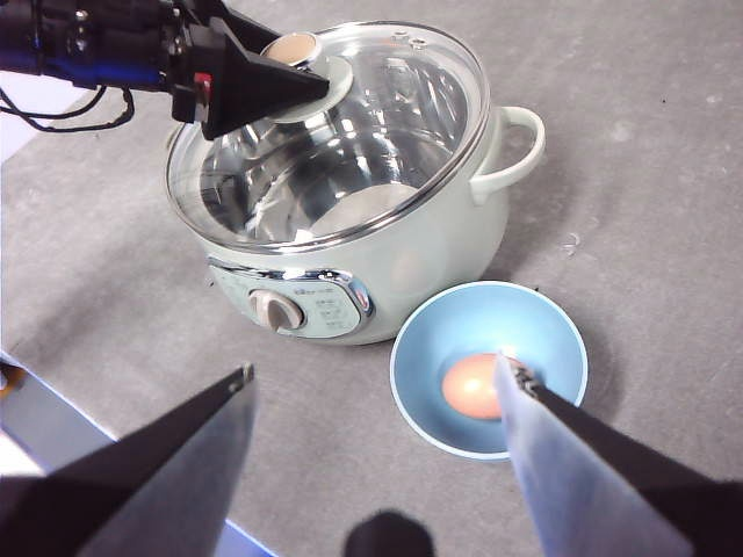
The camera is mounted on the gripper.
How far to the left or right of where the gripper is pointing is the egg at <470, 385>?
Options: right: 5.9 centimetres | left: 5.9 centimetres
right: 5.9 centimetres
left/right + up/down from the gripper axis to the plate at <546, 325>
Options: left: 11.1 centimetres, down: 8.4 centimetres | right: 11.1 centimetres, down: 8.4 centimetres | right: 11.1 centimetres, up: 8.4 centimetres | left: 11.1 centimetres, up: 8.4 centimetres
right: 11.1 centimetres, down: 8.4 centimetres
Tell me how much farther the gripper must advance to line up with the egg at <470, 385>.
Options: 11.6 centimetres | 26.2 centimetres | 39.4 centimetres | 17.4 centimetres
17.4 centimetres
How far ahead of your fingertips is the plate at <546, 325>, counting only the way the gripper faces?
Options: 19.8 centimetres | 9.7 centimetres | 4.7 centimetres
19.8 centimetres
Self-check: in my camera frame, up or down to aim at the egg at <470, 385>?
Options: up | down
down
